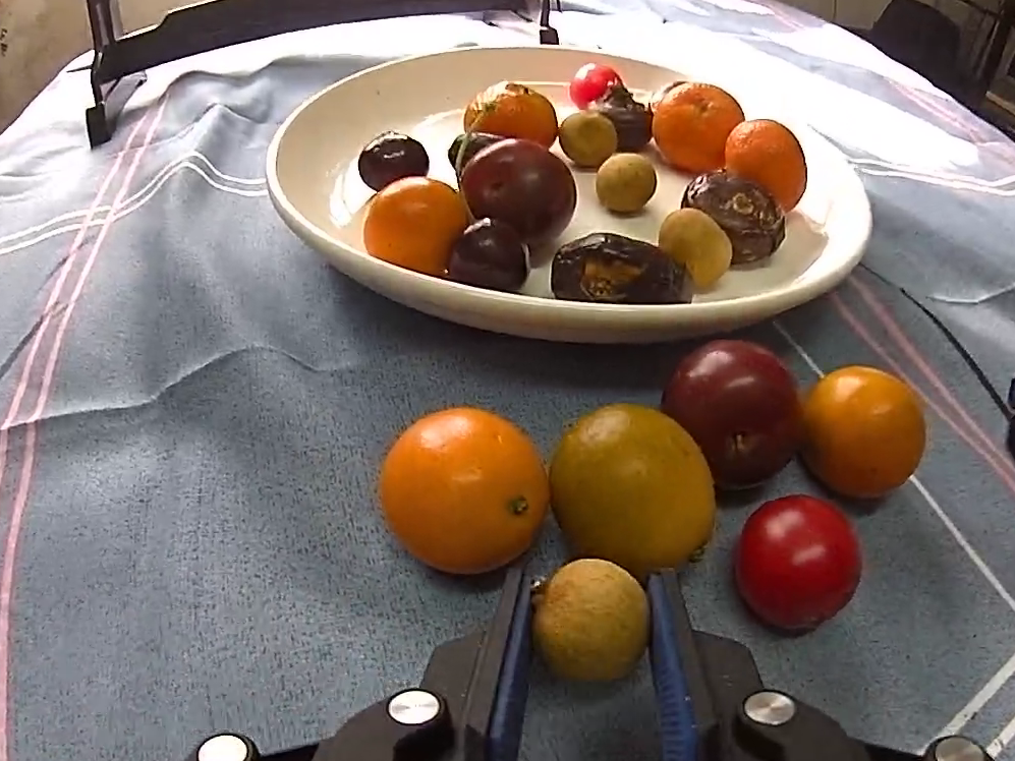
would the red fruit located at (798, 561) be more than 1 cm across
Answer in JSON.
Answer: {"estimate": true}
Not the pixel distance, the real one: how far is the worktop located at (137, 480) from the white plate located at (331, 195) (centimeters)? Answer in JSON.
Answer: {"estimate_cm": 13.7}
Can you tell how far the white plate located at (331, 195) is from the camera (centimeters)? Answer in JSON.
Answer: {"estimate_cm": 22.4}
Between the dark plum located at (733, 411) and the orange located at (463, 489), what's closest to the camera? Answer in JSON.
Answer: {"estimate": "orange"}
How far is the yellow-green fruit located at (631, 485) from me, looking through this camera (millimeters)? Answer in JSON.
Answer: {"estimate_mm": 132}
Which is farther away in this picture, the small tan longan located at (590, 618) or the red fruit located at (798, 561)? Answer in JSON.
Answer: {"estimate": "red fruit"}
